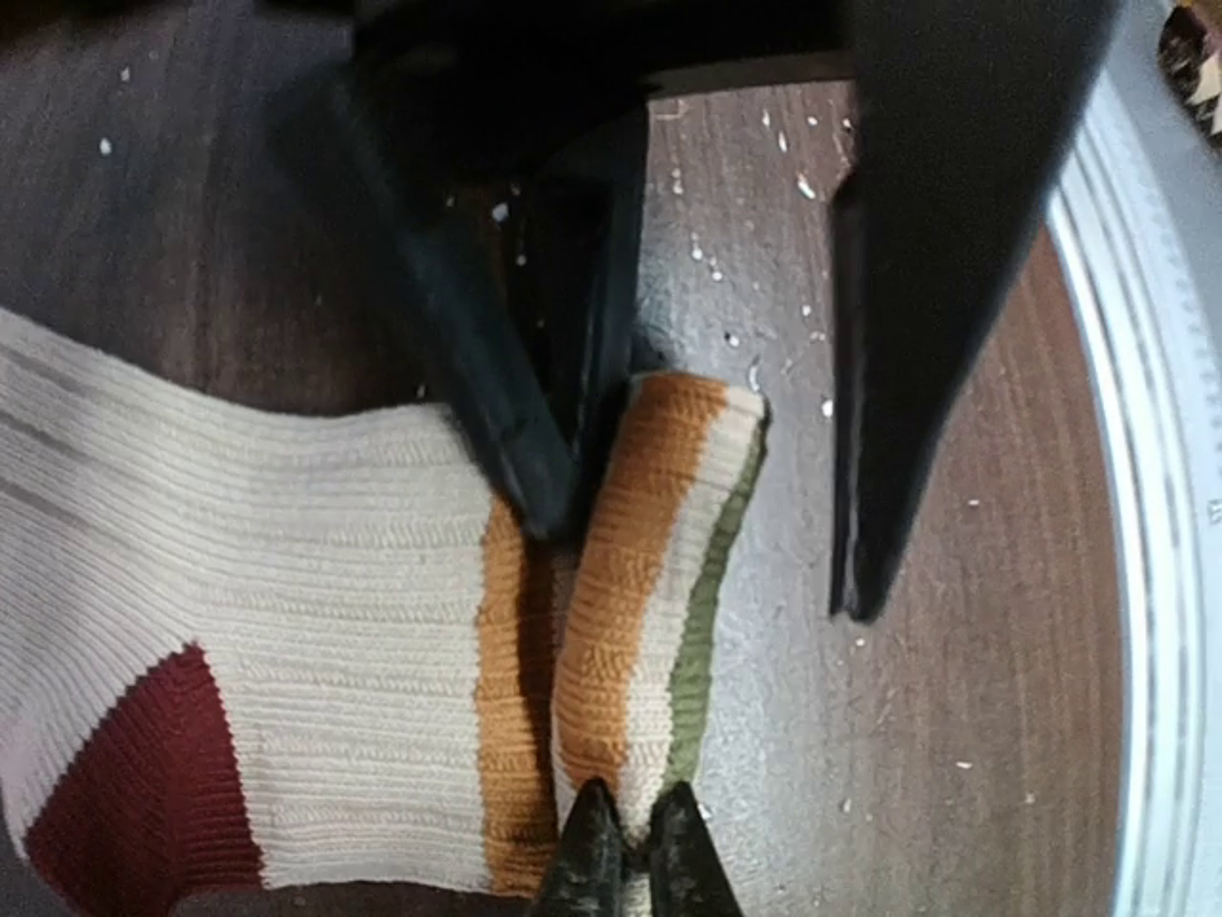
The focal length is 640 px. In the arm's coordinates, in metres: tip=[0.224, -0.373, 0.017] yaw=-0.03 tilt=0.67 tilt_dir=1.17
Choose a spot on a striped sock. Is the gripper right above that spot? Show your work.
Striped sock: pixel (277, 635)
Where the gripper would land: (613, 788)
Gap right in the image ≈ -0.056 m
Gap up in the image ≈ 0.026 m
Image right, in the arm's axes = (cos(yaw), sin(yaw)) = (cos(-0.03), sin(-0.03)) = (1.000, -0.030)
Image up, in the arm's axes = (-sin(yaw), cos(yaw)) = (0.030, 1.000)
Move = gap right × image right + gap up × image up = -0.056 × (1.000, -0.030) + 0.026 × (0.030, 1.000) = (-0.055, 0.028) m
New position = tip + move = (0.224, -0.373) + (-0.055, 0.028) = (0.169, -0.345) m
Distance to move = √((-0.055)² + 0.028²) = 0.062 m
Lined up (within 0.02 m)? 0.062 ≥ 0.02, so no
